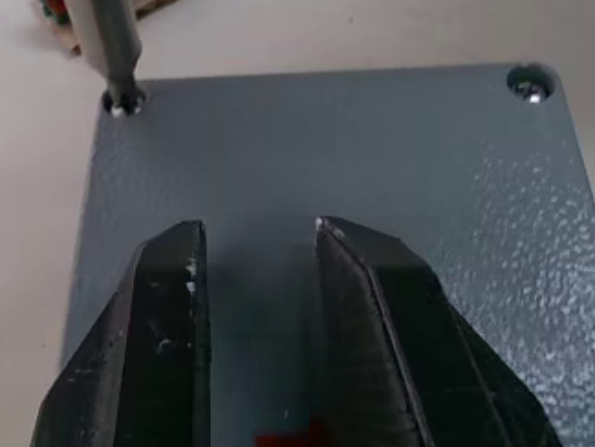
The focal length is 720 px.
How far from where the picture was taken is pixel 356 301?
82mm

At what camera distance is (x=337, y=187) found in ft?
0.368

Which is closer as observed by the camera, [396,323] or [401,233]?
[396,323]

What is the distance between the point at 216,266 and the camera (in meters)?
0.104

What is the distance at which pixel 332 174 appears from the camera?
113mm

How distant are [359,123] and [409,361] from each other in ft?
0.187

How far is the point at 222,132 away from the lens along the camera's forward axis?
0.116 meters

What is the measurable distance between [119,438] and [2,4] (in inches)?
7.83

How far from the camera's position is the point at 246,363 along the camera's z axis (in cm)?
9.7

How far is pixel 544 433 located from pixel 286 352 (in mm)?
38

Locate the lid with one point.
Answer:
(376, 167)

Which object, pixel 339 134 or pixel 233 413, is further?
pixel 339 134

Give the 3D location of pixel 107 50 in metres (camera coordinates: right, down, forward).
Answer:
(-0.029, -0.027, 0.107)

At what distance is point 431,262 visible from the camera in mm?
107

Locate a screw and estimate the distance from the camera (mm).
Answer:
(533, 85), 126 mm

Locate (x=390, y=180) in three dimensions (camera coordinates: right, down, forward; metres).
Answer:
(0.014, -0.007, 0.113)

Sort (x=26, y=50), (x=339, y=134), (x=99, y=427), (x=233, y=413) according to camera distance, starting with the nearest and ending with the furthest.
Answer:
(x=99, y=427) < (x=233, y=413) < (x=339, y=134) < (x=26, y=50)

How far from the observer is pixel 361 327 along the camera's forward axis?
0.080m

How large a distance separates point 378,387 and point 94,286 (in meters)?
0.048
